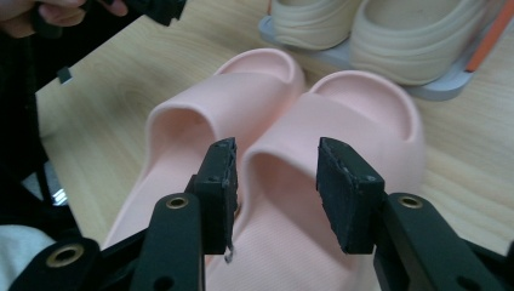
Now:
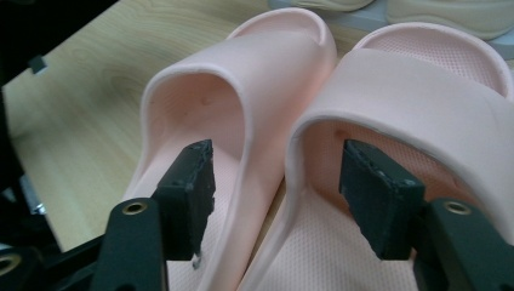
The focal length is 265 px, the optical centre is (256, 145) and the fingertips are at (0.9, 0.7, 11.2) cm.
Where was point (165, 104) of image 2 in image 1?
[164, 125]
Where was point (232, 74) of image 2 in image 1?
[208, 113]
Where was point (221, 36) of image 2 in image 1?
[217, 62]
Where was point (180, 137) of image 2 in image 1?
[175, 150]
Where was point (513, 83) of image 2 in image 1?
[416, 126]
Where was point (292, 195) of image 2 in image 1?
[247, 202]
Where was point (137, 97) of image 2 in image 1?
[145, 112]
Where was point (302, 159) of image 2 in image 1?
[254, 176]
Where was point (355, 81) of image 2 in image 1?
[294, 122]
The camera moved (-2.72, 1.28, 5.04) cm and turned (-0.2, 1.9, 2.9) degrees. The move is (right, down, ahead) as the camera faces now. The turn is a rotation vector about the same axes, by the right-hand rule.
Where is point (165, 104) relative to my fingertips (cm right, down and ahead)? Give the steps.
Match in image 1: (164, 125)
Lens distortion: small
Without the rotation = (164, 125) rotated by (0.2, -1.9, -2.9) degrees = (153, 129)
Parallax in y = 129 - 104 = 25 px
Pixels from centre = 129 - 145 = -16 px
Depth = (focal length · move down - pixels from centre · move ahead) / parallax = (265 · 1.28 - (-16) · 5.04) / 25 = (339.2 - (-80.64)) / 25 = 419.84 / 25 = 16.8 cm
Right of the camera = (x - centre x) · depth / focal length = (165 - 256) · 16.8 / 265 = -5.8 cm
Down from the camera = (y - centre y) · depth / focal length = (104 - 145) · 16.8 / 265 = -2.6 cm
Offset = (right, down, depth) - fingertips = (-5.8, -2.6, 16.8) - (0.9, 0.7, 11.2) = (-6.7, -3.3, 5.6) cm
Between the fingers? no
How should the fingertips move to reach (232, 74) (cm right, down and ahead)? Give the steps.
Match in image 1: (208, 113)
Lens distortion: small
Without the rotation = (208, 113) rotated by (0.2, -1.9, -2.9) degrees = (197, 115)
Parallax in y = 115 - 74 = 41 px
Pixels from centre = 115 - 145 = -30 px
Depth = (focal length · move down - pixels from centre · move ahead) / parallax = (265 · 1.28 - (-30) · 5.04) / 41 = (339.2 - (-151.2)) / 41 = 490.4 / 41 = 12.0 cm
Right of the camera = (x - centre x) · depth / focal length = (232 - 256) · 12.0 / 265 = -1.1 cm
Down from the camera = (y - centre y) · depth / focal length = (74 - 145) · 12.0 / 265 = -3.2 cm
Offset = (right, down, depth) - fingertips = (-1.1, -3.2, 12.0) - (0.9, 0.7, 11.2) = (-2.0, -3.9, 0.8) cm
Between the fingers? no
